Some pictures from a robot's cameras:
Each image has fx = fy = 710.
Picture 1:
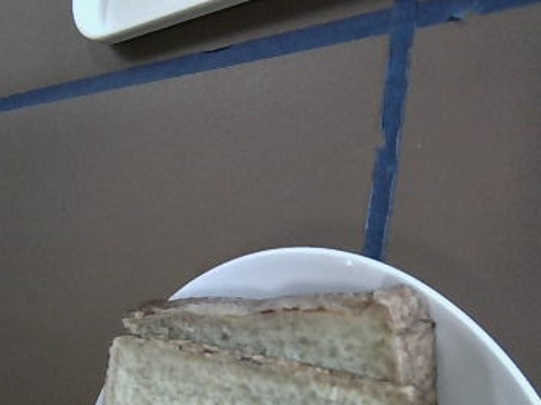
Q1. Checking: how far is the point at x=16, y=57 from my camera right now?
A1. 456 mm

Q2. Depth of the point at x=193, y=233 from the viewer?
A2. 309 mm

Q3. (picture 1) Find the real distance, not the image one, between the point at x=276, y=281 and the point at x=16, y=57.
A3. 301 mm

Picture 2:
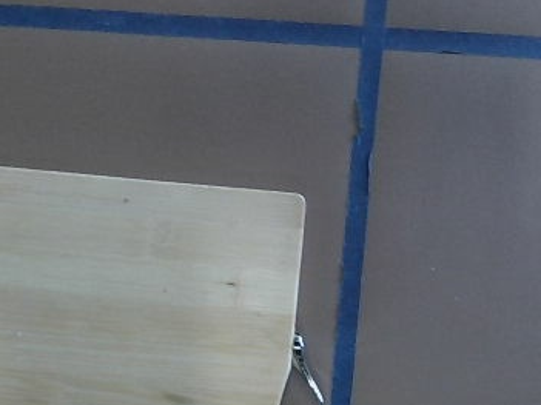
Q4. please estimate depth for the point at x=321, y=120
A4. 339 mm

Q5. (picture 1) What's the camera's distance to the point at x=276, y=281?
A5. 229 mm

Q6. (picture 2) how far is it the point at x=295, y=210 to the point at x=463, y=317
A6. 96 mm

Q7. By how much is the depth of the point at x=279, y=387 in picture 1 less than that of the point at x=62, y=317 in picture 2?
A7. 137 mm

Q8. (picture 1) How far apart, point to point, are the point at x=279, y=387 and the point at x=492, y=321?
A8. 69 mm

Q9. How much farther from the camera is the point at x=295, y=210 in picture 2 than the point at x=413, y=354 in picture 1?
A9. 146 mm

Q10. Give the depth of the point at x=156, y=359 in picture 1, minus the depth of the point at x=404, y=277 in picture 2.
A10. -115 mm

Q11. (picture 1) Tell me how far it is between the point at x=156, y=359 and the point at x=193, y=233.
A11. 95 mm

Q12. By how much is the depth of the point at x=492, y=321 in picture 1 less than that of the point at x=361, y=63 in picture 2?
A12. 129 mm

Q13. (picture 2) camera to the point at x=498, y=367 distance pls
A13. 334 mm

